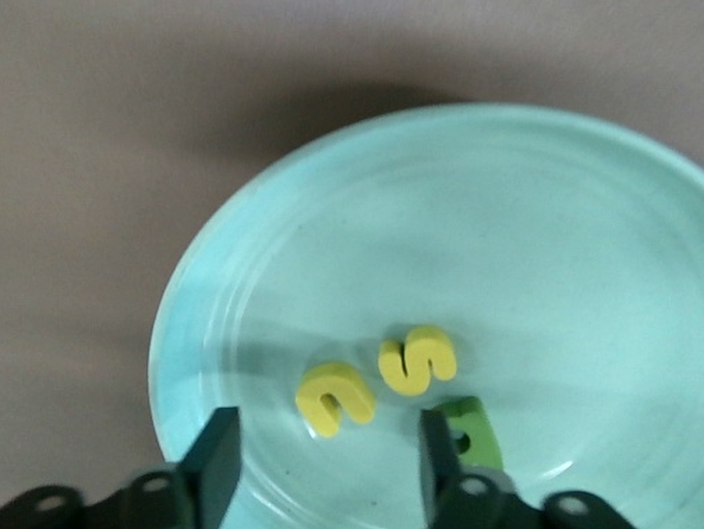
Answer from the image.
Please tell me whether the point at (80, 214) or the point at (64, 464) is farther from the camera.
a) the point at (64, 464)
b) the point at (80, 214)
a) the point at (64, 464)

Roughly how far is the point at (9, 106) from the point at (64, 464) in the actual scene?
a) 143mm
b) 73mm
c) 279mm
a) 143mm

Of the two, the point at (9, 106) and the point at (597, 519), which one is farther back?
a) the point at (597, 519)
b) the point at (9, 106)
b) the point at (9, 106)

How far back from the lens is the point at (319, 83)?
a) 1327mm
b) 648mm
c) 154mm
d) 316mm
c) 154mm

Estimate how far from the lens the point at (675, 339) is.
a) 565mm
b) 312mm
c) 173mm
d) 95mm
c) 173mm

